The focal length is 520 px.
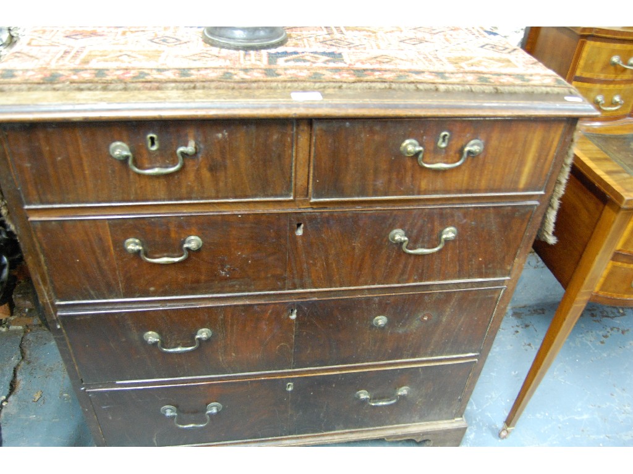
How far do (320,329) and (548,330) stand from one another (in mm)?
624

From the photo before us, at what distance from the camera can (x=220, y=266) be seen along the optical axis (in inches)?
39.9

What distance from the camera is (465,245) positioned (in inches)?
42.1

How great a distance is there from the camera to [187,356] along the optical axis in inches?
45.5

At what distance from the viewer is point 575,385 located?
169 cm

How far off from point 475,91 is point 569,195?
17.3 inches

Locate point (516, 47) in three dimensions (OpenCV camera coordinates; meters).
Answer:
(0.42, -0.40, 1.10)

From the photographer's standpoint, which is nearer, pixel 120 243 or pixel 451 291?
pixel 120 243

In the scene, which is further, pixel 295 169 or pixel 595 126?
pixel 595 126

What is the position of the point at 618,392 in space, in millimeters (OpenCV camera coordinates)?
(967, 500, 1667)

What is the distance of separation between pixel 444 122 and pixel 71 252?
2.31ft

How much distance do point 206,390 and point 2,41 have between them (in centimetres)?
108

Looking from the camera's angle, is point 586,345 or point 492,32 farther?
point 586,345

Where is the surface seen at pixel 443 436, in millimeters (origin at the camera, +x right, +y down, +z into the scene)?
(354, 556, 1452)

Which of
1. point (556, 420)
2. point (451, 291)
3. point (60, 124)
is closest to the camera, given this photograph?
point (60, 124)

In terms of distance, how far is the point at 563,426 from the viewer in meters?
1.56

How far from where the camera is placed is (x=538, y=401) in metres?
1.64

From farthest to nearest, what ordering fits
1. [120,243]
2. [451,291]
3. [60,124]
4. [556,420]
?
[556,420]
[451,291]
[120,243]
[60,124]

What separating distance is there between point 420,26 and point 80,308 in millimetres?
944

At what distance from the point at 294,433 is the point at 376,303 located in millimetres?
486

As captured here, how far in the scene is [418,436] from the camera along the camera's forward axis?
144cm

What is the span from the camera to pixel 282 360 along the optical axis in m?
1.21

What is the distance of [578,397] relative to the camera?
165 cm
